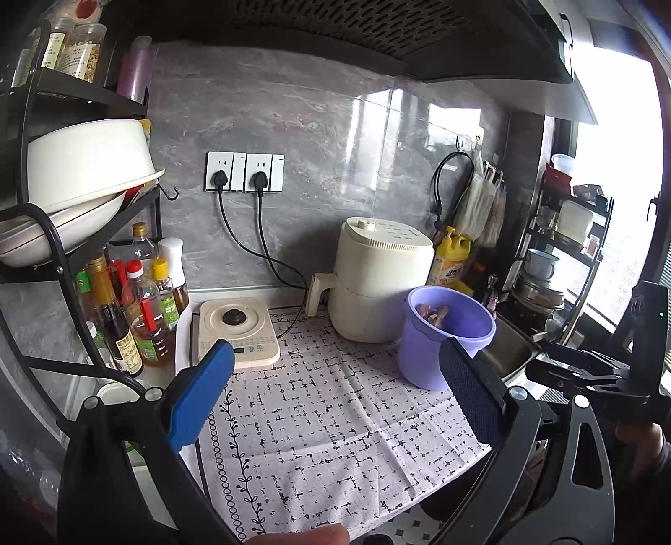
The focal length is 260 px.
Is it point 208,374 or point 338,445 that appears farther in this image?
point 338,445

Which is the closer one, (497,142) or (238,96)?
(238,96)

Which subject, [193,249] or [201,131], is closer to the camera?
[201,131]

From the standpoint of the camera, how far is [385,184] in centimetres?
67.7

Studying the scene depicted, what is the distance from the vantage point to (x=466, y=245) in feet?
2.726

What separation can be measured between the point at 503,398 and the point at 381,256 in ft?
1.425

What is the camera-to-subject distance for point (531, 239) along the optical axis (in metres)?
0.821

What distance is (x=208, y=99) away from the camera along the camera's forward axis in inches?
16.18

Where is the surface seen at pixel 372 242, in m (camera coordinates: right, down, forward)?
(0.072, -0.050, 0.495)

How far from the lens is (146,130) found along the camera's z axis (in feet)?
1.164

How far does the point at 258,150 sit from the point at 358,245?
0.306 metres

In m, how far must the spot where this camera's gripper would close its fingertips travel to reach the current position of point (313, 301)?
0.487

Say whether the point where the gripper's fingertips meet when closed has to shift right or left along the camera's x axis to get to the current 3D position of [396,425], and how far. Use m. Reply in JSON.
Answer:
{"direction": "right", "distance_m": 0.111}

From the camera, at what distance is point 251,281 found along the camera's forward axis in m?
0.650

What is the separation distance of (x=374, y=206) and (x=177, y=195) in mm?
504

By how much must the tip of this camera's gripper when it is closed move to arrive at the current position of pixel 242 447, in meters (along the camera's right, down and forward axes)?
(-0.144, 0.245, 0.182)

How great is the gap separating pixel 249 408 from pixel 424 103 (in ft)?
2.813

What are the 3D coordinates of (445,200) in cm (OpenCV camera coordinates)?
(37.0, -22.9, 78.6)

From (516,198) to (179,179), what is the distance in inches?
43.07

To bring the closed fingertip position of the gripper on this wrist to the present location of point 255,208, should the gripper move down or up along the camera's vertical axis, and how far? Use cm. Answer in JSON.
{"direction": "up", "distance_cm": 17.6}

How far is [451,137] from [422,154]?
5.60 inches

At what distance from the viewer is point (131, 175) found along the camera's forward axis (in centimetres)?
18.2

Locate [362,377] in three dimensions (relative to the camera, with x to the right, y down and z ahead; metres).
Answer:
(0.057, 0.224, 0.498)

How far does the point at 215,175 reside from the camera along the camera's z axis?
48.7cm

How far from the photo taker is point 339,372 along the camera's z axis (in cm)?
50.4

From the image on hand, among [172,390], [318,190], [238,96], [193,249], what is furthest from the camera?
[318,190]

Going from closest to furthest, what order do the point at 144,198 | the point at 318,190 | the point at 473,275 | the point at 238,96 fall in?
the point at 144,198, the point at 238,96, the point at 318,190, the point at 473,275
